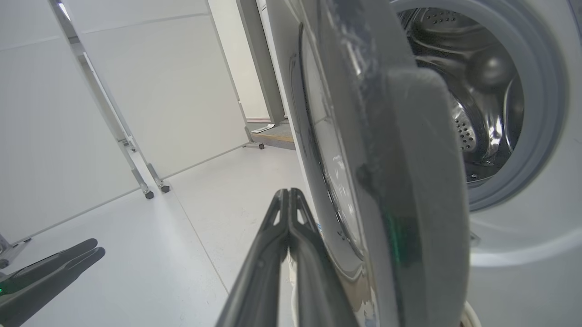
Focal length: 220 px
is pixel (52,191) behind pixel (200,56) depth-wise no
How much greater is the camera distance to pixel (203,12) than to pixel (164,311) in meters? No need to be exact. 1.1
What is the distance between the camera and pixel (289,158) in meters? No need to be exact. 1.9
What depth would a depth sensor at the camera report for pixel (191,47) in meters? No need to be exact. 1.9
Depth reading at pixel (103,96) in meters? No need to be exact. 1.7
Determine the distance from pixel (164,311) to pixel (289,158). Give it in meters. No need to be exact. 1.3
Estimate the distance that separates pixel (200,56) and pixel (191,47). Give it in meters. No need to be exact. 0.1
